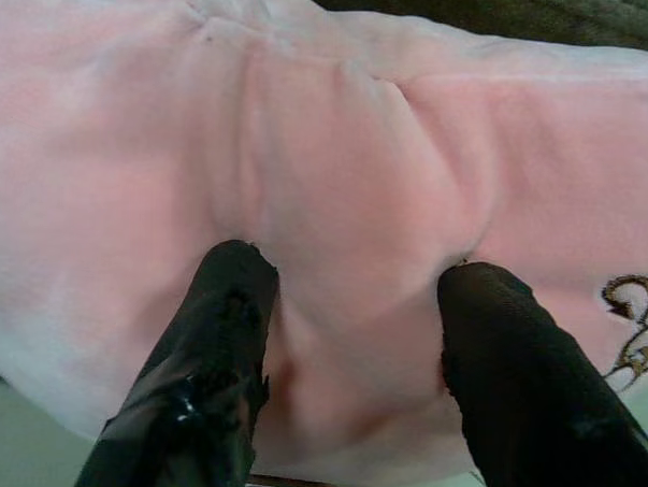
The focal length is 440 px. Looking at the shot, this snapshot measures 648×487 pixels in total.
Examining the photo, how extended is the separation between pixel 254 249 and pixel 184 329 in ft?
0.09

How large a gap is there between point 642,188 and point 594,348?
0.04 meters

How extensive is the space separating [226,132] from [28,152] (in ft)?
0.15

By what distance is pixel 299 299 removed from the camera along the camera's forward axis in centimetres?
9.2

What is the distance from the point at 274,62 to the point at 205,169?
0.086ft

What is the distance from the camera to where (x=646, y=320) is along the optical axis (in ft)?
0.35

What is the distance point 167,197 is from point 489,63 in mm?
78

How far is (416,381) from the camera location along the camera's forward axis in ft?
0.31

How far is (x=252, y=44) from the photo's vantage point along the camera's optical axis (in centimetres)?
8.7

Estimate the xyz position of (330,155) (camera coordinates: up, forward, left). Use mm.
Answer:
(17, 83, -1)

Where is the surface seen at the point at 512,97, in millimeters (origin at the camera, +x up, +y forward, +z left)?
(32, 94, -41)

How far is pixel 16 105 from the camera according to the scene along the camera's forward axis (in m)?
0.10

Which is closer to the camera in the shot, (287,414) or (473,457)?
(473,457)

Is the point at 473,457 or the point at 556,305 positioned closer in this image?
the point at 473,457

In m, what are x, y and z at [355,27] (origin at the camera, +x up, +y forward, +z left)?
(0.049, 0.098, -0.007)

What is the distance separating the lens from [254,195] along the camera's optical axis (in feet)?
0.29

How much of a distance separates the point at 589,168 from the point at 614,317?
39mm

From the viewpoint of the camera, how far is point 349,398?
10.1 centimetres

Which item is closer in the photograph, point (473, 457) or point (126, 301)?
point (473, 457)

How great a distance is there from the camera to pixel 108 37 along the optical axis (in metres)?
0.10

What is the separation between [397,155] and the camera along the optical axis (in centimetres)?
8.5
